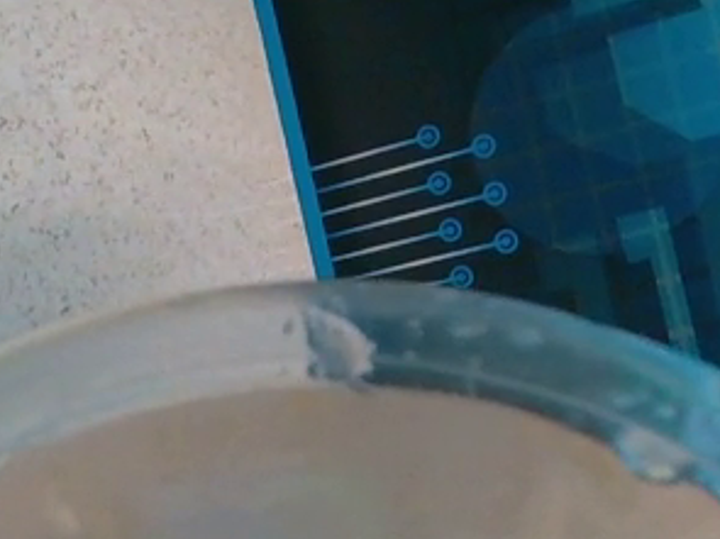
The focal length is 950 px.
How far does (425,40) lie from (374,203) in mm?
129

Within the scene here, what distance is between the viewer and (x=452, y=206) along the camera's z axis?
2.368ft

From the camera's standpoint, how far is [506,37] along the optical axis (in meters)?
0.71

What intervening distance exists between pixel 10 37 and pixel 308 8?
0.39 m

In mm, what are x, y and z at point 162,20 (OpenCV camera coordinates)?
(-112, -140, 536)

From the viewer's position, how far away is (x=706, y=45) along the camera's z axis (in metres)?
0.67

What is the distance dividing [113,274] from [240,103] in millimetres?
228

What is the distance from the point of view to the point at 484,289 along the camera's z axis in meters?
0.72

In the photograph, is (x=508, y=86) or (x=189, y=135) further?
(x=508, y=86)

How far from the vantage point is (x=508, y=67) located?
710 millimetres

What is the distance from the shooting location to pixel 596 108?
0.69m

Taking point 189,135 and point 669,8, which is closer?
point 189,135

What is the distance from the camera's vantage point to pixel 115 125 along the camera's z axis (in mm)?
458

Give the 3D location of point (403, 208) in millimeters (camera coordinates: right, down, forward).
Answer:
(33, -46, 732)

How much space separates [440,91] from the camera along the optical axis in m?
0.72

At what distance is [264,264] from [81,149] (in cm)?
19.0

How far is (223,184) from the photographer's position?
563 millimetres

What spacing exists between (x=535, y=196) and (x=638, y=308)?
10.9 centimetres

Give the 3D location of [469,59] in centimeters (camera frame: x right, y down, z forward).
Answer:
(8.2, -15.7, 71.8)

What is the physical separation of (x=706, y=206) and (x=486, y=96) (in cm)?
17.5
